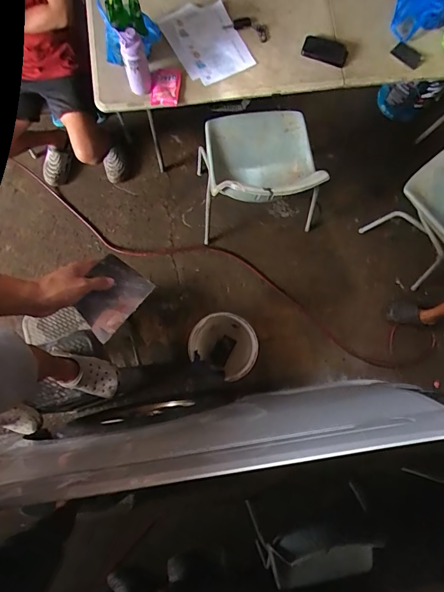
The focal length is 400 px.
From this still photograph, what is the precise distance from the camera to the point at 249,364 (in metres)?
1.728

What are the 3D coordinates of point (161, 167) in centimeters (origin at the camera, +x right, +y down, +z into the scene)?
(-31.1, -66.7, 204.8)

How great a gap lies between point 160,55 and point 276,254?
1021 millimetres

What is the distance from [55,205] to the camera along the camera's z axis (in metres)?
2.057

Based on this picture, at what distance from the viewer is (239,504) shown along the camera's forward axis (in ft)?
3.398

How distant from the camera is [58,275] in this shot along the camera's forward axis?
0.594 metres

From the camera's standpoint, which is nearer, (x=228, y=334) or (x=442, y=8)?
(x=442, y=8)

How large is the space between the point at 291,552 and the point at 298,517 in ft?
0.284

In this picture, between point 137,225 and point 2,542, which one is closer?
point 2,542

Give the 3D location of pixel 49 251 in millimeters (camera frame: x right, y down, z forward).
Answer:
(-900, -234, 2061)

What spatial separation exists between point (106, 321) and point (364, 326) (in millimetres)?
1647

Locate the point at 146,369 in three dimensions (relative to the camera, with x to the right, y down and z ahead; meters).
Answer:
(-0.368, 0.359, 1.932)

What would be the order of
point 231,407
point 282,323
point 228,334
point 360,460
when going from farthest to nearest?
point 282,323 → point 228,334 → point 231,407 → point 360,460

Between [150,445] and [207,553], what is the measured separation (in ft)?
1.063

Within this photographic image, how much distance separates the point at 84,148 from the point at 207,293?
887 mm

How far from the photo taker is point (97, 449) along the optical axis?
1173 millimetres

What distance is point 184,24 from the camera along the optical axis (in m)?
1.374

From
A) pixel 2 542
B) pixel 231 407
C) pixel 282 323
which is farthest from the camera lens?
pixel 282 323

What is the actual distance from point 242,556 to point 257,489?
0.584 feet

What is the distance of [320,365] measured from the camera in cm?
201.1

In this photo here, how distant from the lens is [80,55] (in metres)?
1.540

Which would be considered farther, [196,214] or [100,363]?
[196,214]

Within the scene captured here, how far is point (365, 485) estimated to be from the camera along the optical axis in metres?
1.111
